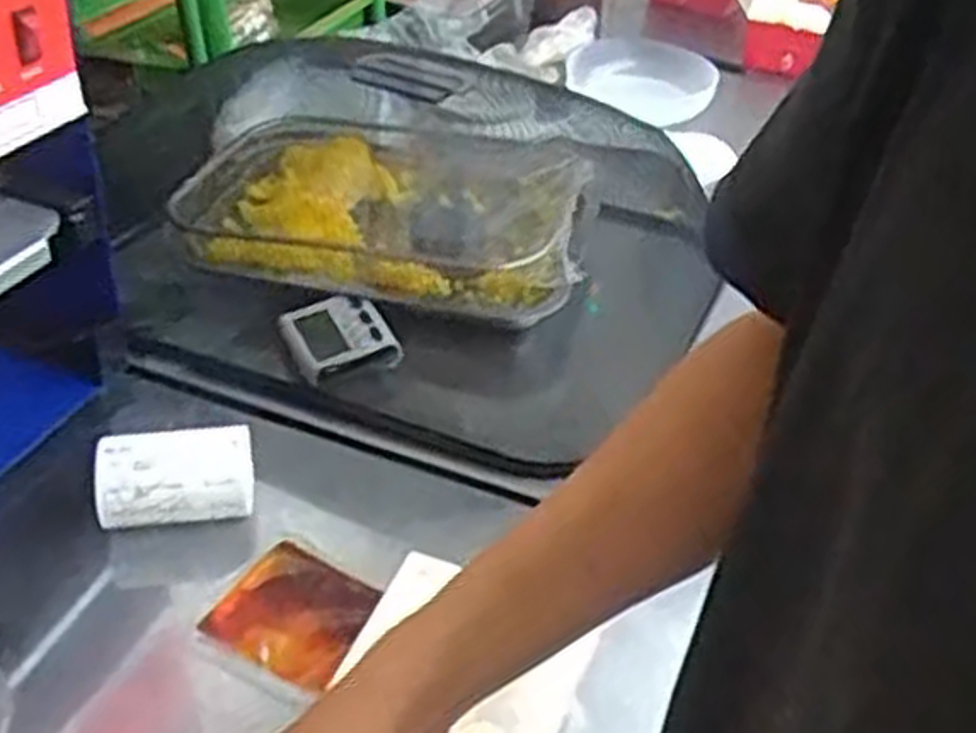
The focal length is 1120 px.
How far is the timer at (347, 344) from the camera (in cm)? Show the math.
Edges: (285, 347), (389, 326)
Actual span ≈ 7.4 cm
Span in the image = sqrt((389 - 285)^2 + (347 - 326)^2) = 106 px
Distance = focal length * actual span / span in the image = 1120 * 7.4 / 106 = 78.2 cm
